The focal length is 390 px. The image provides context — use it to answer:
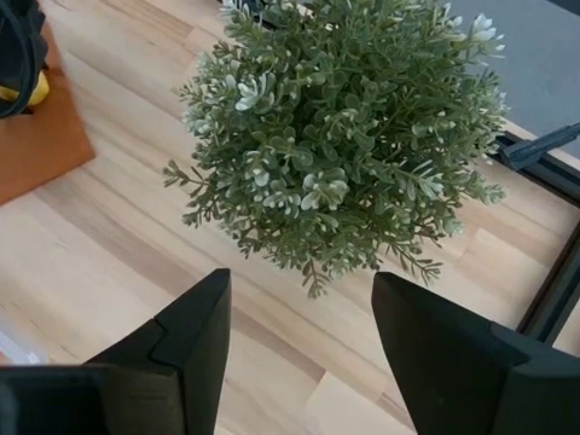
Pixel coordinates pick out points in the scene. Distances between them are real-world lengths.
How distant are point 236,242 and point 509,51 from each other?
1.338 metres

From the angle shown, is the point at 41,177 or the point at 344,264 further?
the point at 41,177

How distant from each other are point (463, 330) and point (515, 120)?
142.1 cm

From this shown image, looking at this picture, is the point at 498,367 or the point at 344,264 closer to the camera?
the point at 498,367

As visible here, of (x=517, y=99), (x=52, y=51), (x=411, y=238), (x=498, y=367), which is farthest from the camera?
(x=517, y=99)

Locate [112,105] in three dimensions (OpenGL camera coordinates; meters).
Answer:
(-0.182, 0.115, -0.392)

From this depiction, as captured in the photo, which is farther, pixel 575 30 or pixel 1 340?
pixel 575 30

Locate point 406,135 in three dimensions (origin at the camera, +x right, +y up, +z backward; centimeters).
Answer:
(5.7, 4.0, -20.0)

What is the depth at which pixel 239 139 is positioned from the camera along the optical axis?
0.189 metres

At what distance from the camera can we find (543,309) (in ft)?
1.128

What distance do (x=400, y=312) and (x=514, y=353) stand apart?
28mm

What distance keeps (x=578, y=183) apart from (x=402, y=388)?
1.177 feet

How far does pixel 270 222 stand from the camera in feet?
0.683

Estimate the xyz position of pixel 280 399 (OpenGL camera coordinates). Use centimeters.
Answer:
(-0.9, -16.1, -34.7)

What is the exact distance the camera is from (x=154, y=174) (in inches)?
14.99

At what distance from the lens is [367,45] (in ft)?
0.586

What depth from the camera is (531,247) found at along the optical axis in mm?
370

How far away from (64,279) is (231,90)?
286 millimetres

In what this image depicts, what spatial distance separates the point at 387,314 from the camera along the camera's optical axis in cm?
10.0

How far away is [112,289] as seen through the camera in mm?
361

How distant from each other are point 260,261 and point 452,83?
227mm

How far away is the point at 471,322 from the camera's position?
0.078m

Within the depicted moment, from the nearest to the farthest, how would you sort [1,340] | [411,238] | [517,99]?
[411,238], [1,340], [517,99]
